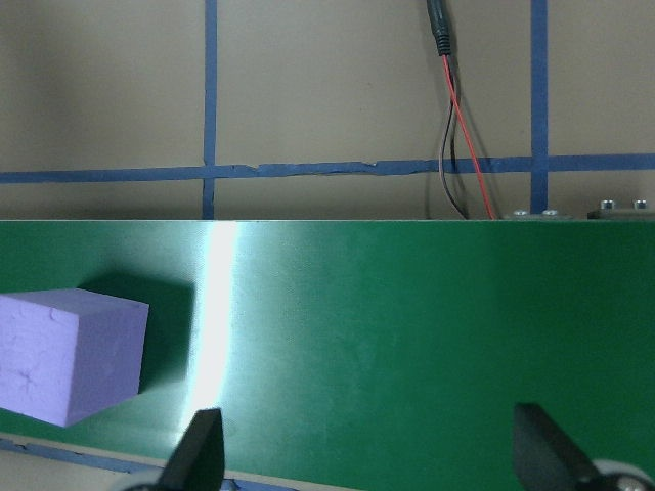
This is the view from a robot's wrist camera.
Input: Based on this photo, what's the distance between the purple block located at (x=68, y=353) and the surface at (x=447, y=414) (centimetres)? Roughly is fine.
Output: Looks like 20 cm.
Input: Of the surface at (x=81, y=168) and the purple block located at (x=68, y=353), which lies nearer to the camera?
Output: The purple block located at (x=68, y=353) is in front.
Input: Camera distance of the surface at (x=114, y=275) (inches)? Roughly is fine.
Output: Looks like 12 in.
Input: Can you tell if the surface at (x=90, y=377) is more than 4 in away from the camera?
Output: yep
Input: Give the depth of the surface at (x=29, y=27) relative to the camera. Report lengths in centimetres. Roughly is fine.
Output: Estimated at 42 cm.
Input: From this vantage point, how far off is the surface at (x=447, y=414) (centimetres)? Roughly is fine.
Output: Around 24 cm.
